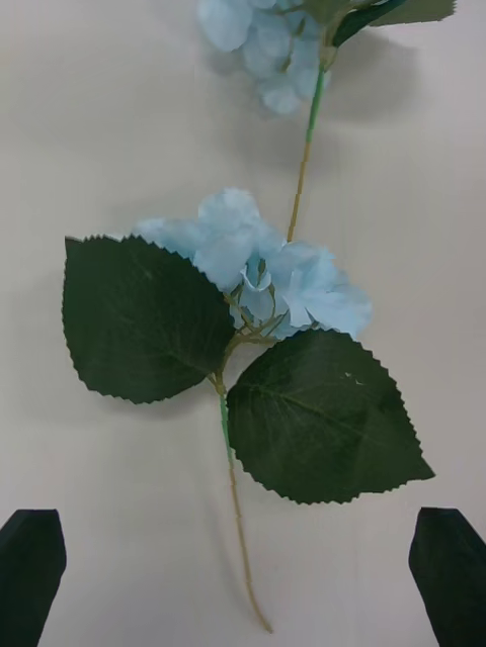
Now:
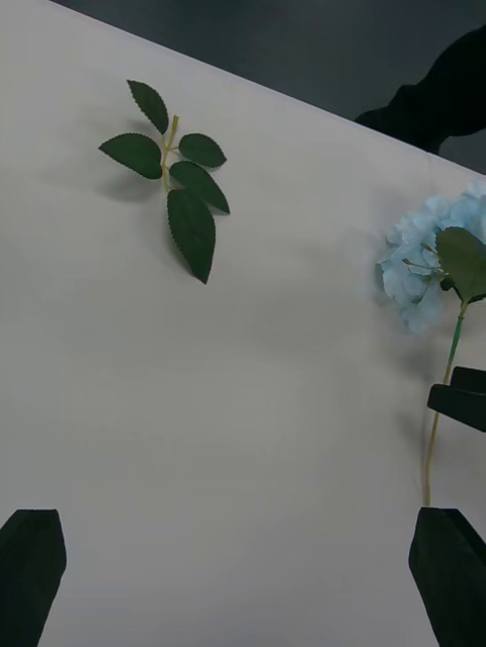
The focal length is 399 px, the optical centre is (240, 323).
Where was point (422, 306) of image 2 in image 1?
[292, 75]
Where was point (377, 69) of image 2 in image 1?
out of view
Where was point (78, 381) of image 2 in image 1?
out of view
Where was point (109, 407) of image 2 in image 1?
out of view
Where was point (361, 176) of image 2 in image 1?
out of view
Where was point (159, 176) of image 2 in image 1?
out of view
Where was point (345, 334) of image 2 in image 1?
[159, 117]
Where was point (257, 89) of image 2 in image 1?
out of view
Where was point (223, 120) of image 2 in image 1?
out of view
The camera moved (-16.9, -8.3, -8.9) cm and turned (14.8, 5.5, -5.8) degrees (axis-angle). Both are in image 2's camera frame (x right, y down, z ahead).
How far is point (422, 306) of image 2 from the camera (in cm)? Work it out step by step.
Match in image 1: (292, 75)
Lens distortion: small
With the camera's turn undone = (292, 75) rotated by (-14.8, -5.5, 5.8) degrees = (267, 206)
Disparity in x = 267 - 422 = -155 px
Pixels from centre = 267 - 240 = 27 px
Depth = (focal length · move right - pixels from centre · move ahead) / disparity = (399 · (-16.9) - 27 · (-8.9)) / (-155) = (-6743.1 - (-240.3)) / (-155) = -6502.8 / (-155) = 42.0 cm
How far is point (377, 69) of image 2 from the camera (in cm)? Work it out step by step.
Match in image 1: out of view, so can't triangulate
Estimated depth ≈ 156.4 cm
